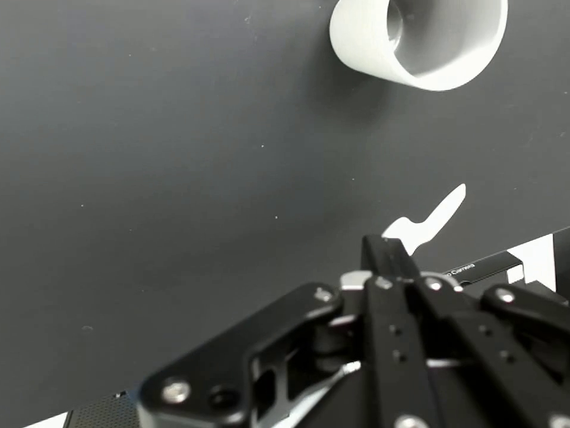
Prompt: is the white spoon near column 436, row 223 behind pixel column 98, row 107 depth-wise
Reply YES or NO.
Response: YES.

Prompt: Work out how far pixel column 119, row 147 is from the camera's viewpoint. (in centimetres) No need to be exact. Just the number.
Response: 37

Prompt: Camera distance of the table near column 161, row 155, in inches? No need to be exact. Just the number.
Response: 15

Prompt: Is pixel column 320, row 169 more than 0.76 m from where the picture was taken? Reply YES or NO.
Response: NO.

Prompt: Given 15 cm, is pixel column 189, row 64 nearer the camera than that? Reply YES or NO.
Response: NO.

